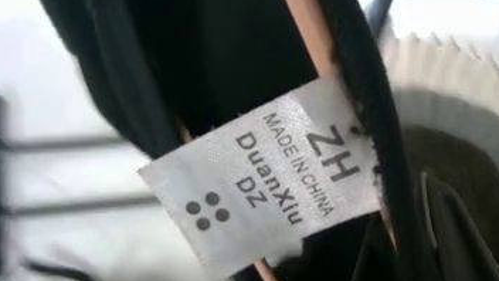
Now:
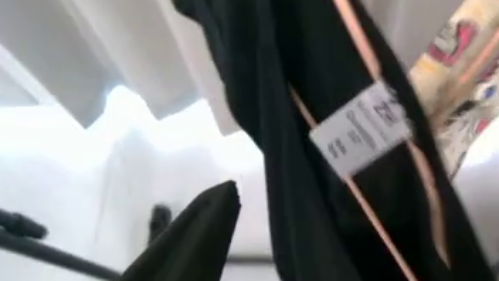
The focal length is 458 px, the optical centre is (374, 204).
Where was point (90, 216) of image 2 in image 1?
out of view
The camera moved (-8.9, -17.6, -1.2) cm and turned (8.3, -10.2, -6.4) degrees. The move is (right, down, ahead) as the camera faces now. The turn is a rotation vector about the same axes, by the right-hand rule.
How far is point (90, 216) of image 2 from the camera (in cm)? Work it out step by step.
Same point in image 1: out of view, so can't triangulate
Estimated depth: about 111.1 cm
